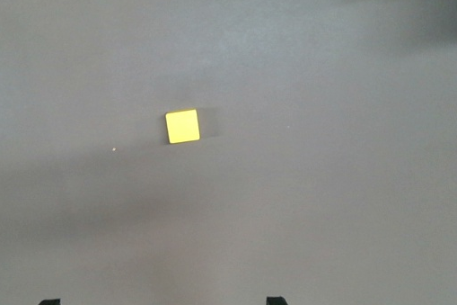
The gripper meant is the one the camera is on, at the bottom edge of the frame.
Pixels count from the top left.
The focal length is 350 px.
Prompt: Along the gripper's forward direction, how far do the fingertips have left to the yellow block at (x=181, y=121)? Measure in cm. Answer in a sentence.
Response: The fingertips would draw even with the yellow block at (x=181, y=121) after a forward move of 41.5 centimetres.

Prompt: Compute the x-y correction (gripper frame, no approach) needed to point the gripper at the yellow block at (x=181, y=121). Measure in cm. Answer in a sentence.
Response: To center the yellow block at (x=181, y=121) on the tool axis, the gripper moves 0.6 centimetres to the right and 10.3 centimetres up.

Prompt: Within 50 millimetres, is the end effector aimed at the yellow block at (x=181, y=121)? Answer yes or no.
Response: No.

